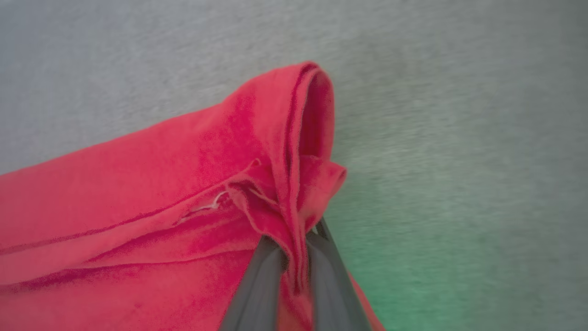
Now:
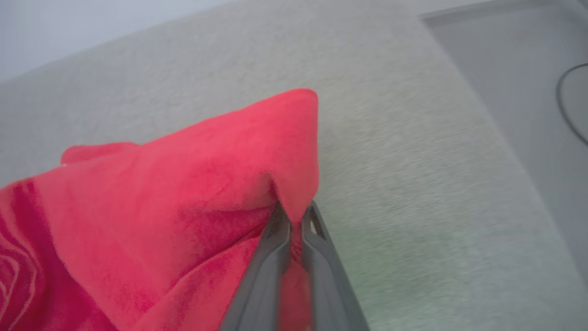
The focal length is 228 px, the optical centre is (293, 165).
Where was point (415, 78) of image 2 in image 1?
out of view
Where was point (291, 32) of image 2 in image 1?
out of view
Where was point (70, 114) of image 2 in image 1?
[121, 22]
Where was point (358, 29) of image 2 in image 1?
out of view
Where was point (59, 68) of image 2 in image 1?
out of view
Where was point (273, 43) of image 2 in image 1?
out of view
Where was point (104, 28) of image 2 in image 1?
out of view
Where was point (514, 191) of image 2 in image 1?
out of view
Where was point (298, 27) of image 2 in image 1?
out of view
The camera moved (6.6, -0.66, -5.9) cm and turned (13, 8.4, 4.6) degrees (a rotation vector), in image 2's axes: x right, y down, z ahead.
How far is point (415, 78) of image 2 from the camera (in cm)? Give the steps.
Match in image 1: out of view, so can't triangulate
Depth ≈ 21.3 cm
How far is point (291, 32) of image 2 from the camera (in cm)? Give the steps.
Match in image 1: out of view, so can't triangulate
Depth ≈ 25.4 cm
